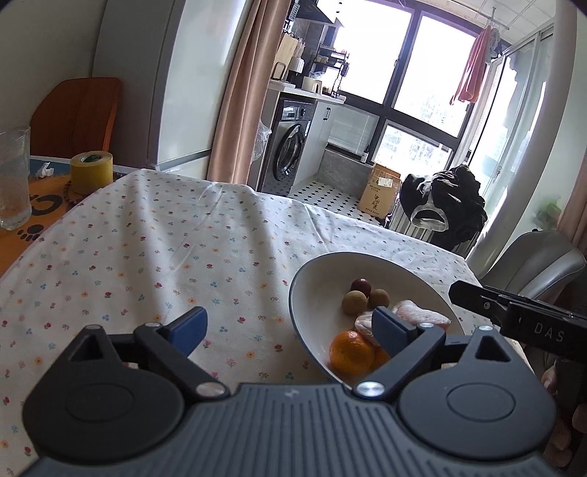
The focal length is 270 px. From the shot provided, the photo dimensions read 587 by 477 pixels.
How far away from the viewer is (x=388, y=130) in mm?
2483

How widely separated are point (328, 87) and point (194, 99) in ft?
6.201

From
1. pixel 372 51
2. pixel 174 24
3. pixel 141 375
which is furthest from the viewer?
pixel 372 51

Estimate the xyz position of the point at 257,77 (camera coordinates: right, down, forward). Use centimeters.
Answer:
(-14.5, -73.7, 103.9)

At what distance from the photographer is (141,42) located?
648mm

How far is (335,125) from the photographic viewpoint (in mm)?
2654

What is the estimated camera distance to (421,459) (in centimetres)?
3.5

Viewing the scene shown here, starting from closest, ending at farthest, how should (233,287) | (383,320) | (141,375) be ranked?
(141,375)
(383,320)
(233,287)

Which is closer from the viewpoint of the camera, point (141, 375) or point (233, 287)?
point (141, 375)

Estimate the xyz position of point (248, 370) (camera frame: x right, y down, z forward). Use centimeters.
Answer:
(-3.5, 10.5, 20.9)

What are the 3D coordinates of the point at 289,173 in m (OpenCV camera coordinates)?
(-0.008, -0.550, 2.056)

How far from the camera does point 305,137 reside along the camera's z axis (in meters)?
2.016

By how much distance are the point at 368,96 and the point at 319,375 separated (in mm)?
2845

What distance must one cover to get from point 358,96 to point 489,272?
215.2cm

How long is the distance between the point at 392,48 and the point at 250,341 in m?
2.940

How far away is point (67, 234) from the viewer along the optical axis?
0.826 ft

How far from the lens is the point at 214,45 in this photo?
2.570 feet

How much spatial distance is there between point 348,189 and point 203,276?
2.637 metres

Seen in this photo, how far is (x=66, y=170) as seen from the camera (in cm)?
39.0

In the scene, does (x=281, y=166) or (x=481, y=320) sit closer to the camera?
(x=481, y=320)

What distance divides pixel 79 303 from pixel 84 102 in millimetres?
962

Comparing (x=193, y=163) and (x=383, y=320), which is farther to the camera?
(x=193, y=163)

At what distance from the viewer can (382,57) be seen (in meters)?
2.164
